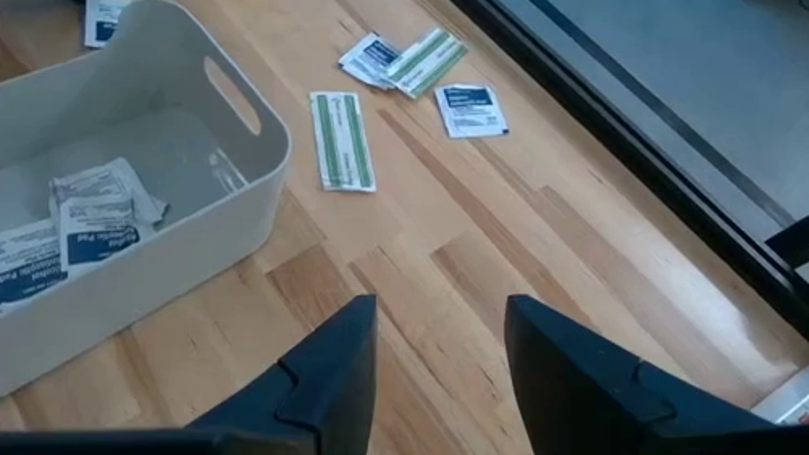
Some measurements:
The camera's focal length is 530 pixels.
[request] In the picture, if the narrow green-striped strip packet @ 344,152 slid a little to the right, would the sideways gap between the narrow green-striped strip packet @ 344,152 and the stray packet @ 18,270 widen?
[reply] yes
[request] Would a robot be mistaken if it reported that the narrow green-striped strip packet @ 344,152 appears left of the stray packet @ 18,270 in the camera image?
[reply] yes
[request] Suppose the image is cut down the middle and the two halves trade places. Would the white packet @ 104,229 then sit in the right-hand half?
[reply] yes
